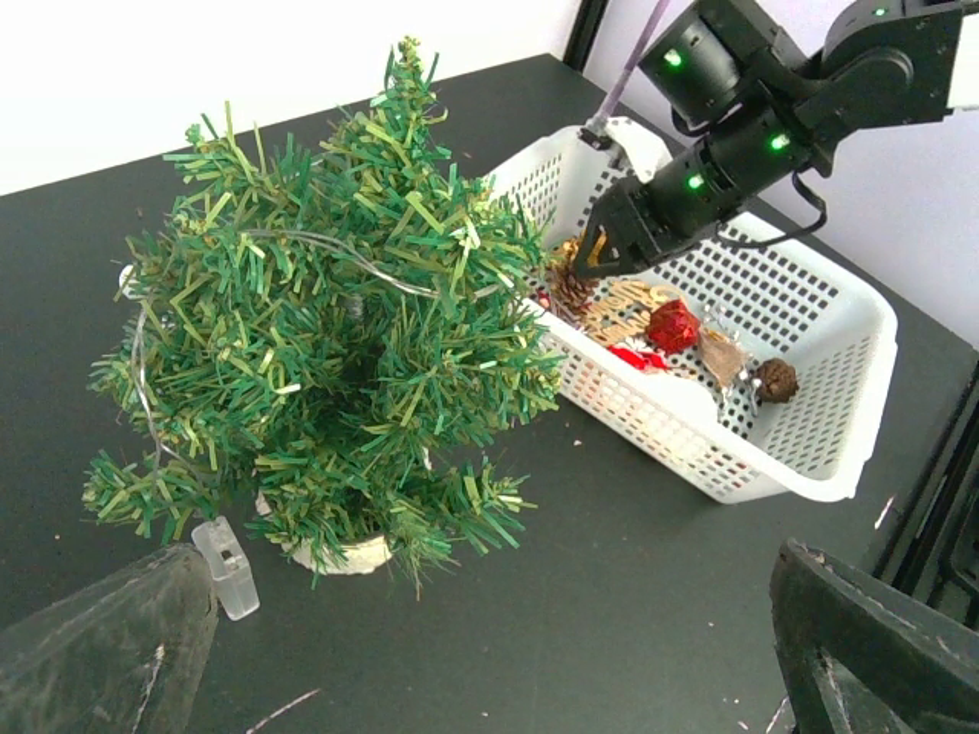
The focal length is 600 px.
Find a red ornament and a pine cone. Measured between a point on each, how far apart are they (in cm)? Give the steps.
Red ornament: at (675, 328), depth ≈ 55.2 cm
Pine cone: at (780, 383), depth ≈ 53.4 cm
Gap across the image ≈ 10.3 cm
Depth gap = 55.2 - 53.4 = 1.8 cm
Total distance = √(gap across the image² + depth gap²) = √(10.3² + 1.8²) = 10.5 cm
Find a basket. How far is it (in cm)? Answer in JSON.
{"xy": [797, 306], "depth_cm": 56.0}
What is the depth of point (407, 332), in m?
0.205
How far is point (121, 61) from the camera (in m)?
0.501
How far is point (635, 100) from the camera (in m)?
0.905
